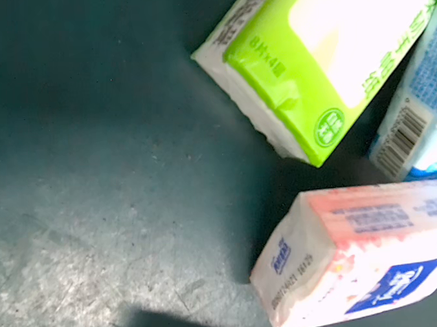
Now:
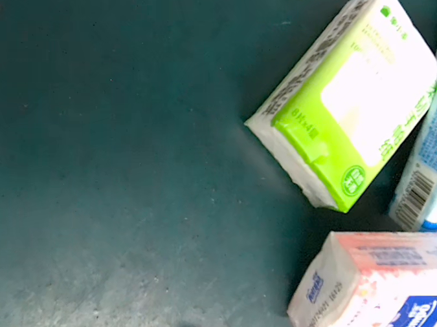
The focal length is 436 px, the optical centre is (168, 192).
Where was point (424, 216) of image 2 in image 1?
[412, 162]
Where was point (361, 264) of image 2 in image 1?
[337, 235]
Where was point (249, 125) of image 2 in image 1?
[197, 58]
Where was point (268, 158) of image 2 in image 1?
[223, 99]
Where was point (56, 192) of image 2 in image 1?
out of view
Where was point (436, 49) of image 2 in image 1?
out of view
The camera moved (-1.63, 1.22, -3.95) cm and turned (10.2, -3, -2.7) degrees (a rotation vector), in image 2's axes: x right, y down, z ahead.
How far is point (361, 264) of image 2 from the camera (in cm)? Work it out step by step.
In image 1: (337, 235)
Lens distortion: small
Without the rotation = (337, 235) rotated by (-10.2, 3, 2.7) degrees = (366, 327)
Shift in y = 327 - 264 = 63 px
Pixels from centre = 327 - 192 = 135 px
Depth = (focal length * move down - pixels from centre * move ahead) / shift = (436 * 1.22 - 135 * (-3.95)) / 63 = (531.92 - (-533.25)) / 63 = 1065.17 / 63 = 16.9 cm
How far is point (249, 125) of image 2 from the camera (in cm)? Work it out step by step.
In image 1: (197, 58)
Lens distortion: small, but non-square pixels can throw off triangulation
Estimated depth: about 18.6 cm
